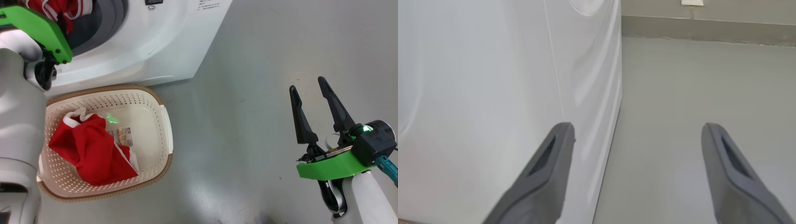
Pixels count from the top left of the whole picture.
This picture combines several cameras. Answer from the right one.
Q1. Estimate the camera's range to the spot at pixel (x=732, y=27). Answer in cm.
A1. 100.2 centimeters

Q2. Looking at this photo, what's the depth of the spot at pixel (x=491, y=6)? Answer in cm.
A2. 21.1 centimeters

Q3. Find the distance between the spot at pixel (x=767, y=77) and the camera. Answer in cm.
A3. 87.4 centimeters

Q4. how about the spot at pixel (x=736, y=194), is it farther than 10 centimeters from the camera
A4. No

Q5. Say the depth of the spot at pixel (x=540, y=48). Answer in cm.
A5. 26.4 centimeters

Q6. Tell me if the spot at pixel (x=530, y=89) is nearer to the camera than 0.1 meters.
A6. No

